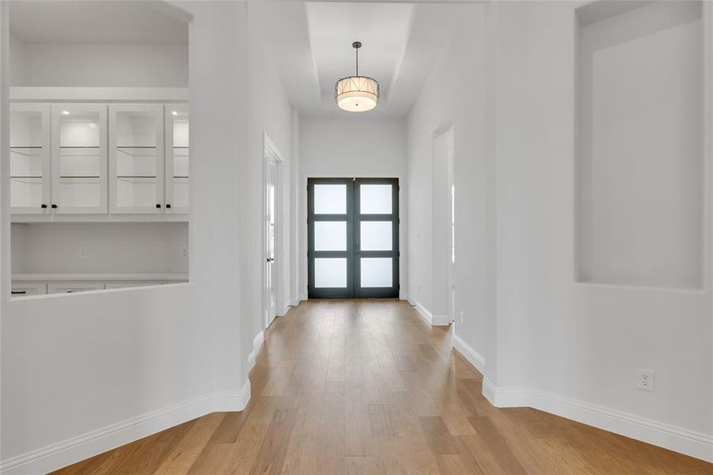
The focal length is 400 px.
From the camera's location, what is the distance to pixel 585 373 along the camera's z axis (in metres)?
2.53

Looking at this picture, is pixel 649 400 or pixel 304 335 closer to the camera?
pixel 649 400

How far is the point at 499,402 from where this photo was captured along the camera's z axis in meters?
2.73

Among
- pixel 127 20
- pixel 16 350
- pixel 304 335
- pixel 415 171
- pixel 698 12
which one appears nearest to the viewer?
pixel 16 350

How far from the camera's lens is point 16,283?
3.55 metres

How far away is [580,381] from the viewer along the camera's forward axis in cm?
255

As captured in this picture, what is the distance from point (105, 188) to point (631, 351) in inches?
165

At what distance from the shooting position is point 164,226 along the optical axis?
12.7ft

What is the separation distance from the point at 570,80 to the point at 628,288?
1370 mm

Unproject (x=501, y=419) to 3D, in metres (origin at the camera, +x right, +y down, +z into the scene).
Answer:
(0.92, 1.16, 2.55)

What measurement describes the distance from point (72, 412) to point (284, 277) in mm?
4105

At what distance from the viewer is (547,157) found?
272 cm

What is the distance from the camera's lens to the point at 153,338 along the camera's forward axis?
2.42 metres

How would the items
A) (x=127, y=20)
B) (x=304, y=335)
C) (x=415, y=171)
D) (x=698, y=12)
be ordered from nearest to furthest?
(x=698, y=12), (x=127, y=20), (x=304, y=335), (x=415, y=171)

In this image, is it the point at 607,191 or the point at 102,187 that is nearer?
the point at 607,191

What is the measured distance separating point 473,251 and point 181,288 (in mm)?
2523

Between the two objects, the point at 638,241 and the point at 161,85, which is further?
the point at 161,85

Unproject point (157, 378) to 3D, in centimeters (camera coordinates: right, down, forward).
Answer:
(-122, 86, 244)

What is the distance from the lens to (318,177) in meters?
7.46

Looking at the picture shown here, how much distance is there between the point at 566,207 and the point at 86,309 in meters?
2.93

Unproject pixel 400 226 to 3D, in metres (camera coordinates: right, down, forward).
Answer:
(0.83, -0.20, 7.50)

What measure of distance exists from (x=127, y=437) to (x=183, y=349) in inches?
21.5

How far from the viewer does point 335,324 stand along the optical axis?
17.6 ft
